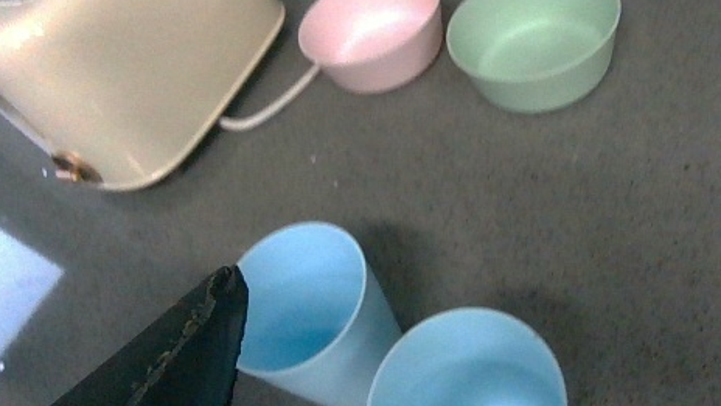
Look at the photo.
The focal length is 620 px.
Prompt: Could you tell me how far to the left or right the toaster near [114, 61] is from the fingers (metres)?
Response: My estimate is 0.228 metres to the left.

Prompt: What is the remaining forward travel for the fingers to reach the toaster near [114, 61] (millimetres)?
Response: It's 320 millimetres.

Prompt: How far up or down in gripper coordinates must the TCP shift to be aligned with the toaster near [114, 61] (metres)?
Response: Move the gripper 0.098 metres down.

